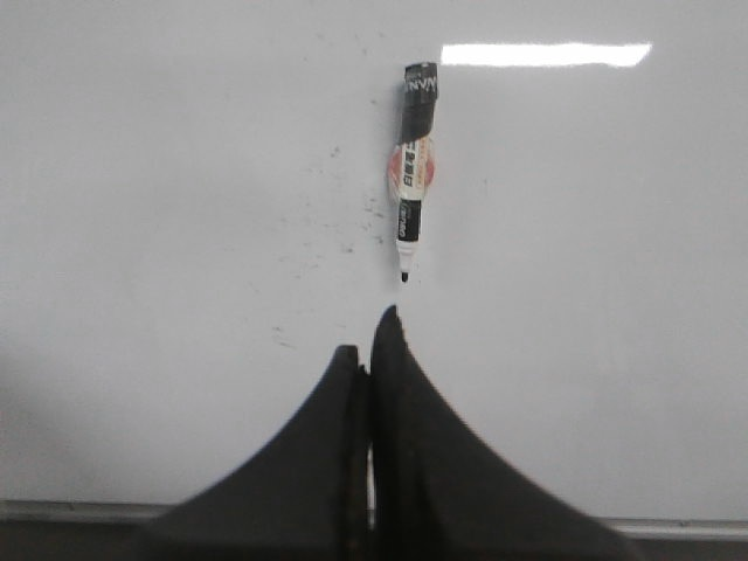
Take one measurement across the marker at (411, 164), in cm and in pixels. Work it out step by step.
Real size ≈ 12.1 cm
Edge pixels: (399, 255), (426, 62)
Size in the image = √((426 - 399)² + (255 - 62)²) = 195 px
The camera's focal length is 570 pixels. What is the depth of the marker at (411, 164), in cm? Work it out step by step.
Distance = focal length × real size / size in the image = 570 × 12.1 / 195 = 35.4 cm
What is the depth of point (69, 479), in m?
0.468
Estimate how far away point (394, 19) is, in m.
0.352
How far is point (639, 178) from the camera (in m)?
0.378
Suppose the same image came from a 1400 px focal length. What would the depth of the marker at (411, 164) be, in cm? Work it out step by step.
Distance = focal length × real size / size in the image = 1400 × 12.1 / 195 = 86.9 cm
